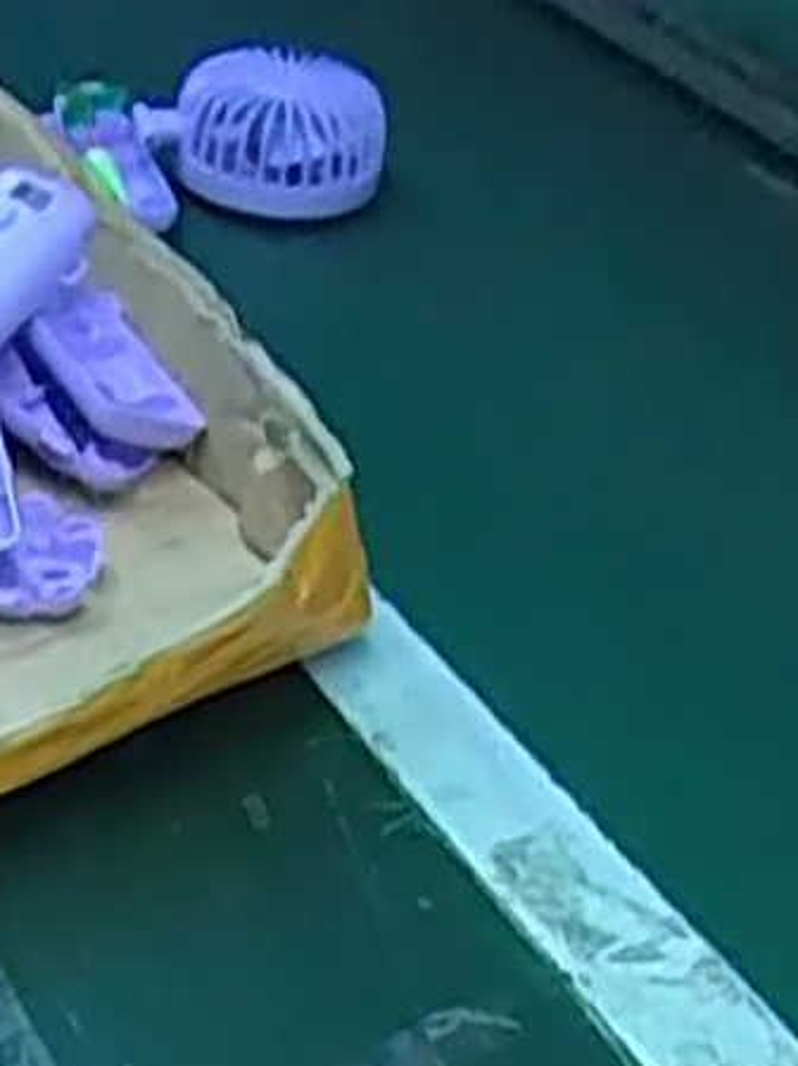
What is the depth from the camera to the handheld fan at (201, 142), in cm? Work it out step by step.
Opposite edges: (47, 125), (384, 103)
Physical span parallel to the image plane ≈ 14.2 cm
Apparent span = √((384 - 47)² + (125 - 103)²) = 338 px
Focal length ≈ 1900 px
Distance = focal length × physical span / apparent span = 1900 × 14.2 / 338 = 79.8 cm
